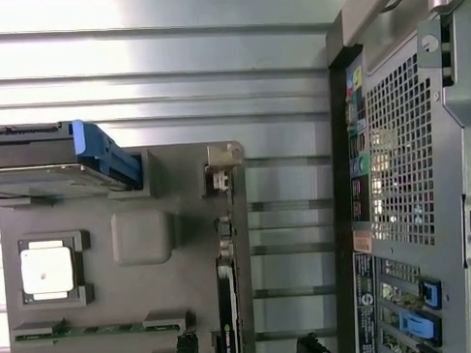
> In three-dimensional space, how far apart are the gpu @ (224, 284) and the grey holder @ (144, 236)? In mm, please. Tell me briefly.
They're about 87 mm apart.
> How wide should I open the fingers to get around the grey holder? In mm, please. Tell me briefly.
Probably around 30 mm.
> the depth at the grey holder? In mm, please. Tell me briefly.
196 mm from the camera.
